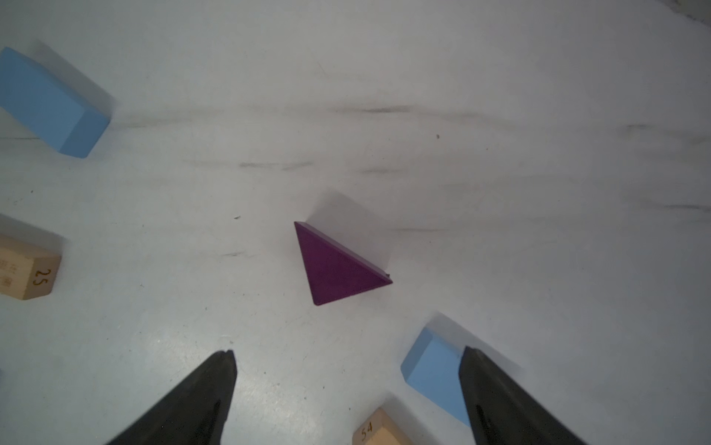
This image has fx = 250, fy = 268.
The separation between the fingertips and the purple triangle seen at (338,270) measures 5.0 cm.
